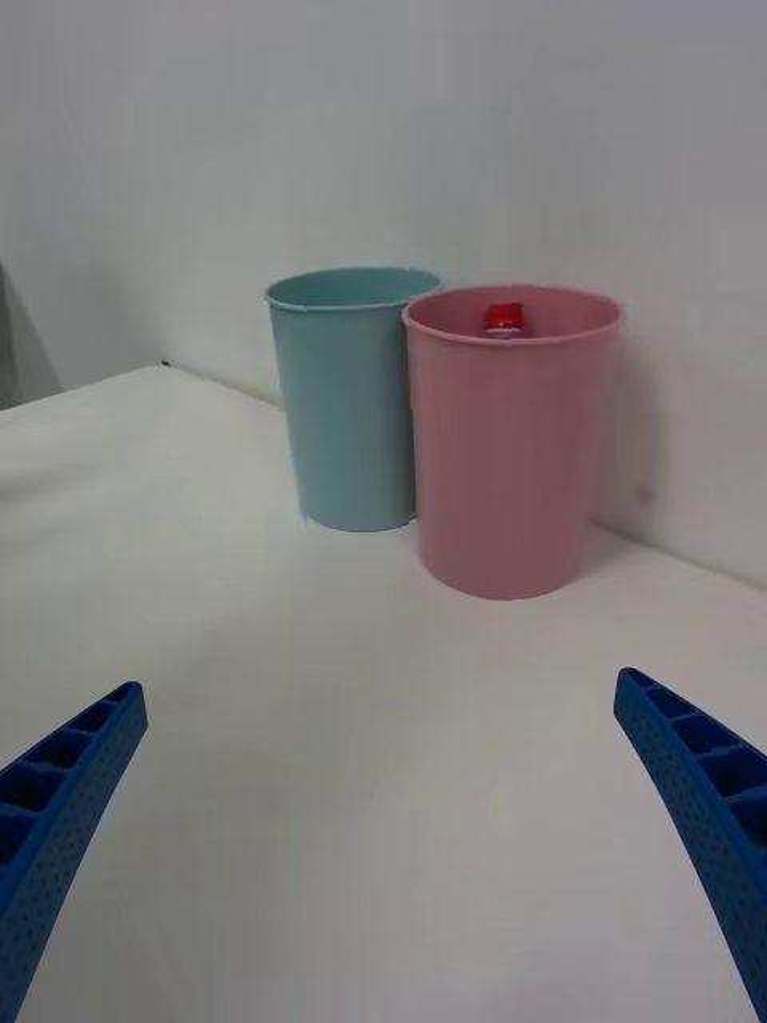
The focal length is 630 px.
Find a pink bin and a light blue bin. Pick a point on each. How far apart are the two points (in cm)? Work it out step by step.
Pink bin: at (508, 449), depth ≈ 45.4 cm
Light blue bin: at (350, 402), depth ≈ 55.1 cm
Difference in the image plane ≈ 12.9 cm
Depth difference = 55.1 - 45.4 = 9.7 cm
Total distance = √(difference in the image plane² + depth difference²) = √(12.9² + 9.7²) = 16.1 cm
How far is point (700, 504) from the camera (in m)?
0.533
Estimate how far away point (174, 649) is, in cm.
50.0
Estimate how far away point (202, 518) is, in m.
0.668
